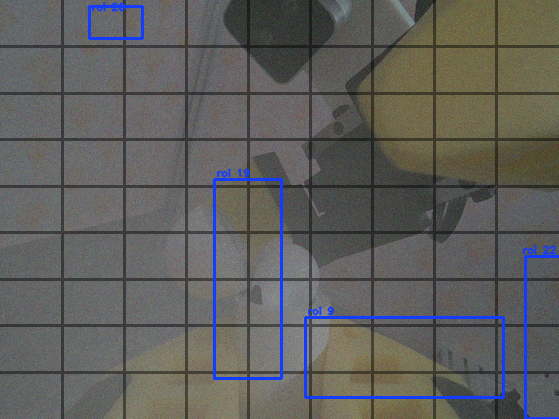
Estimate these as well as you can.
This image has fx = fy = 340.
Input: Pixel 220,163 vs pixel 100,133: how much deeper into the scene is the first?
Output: Approximately 0.190 meters.
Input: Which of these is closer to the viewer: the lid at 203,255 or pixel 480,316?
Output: The lid at 203,255.
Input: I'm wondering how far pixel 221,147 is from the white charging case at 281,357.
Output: Approximately 0.808 meters.
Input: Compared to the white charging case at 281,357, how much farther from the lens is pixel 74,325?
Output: Approximately 0.395 meters.
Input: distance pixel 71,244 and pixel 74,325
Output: Approximately 0.210 meters.
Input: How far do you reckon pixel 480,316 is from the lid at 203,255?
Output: Approximately 0.744 meters.
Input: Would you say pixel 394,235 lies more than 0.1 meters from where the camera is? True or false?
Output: True.
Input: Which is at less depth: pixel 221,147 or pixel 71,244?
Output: Pixel 71,244.
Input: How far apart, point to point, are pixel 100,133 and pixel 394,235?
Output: Approximately 0.668 meters.
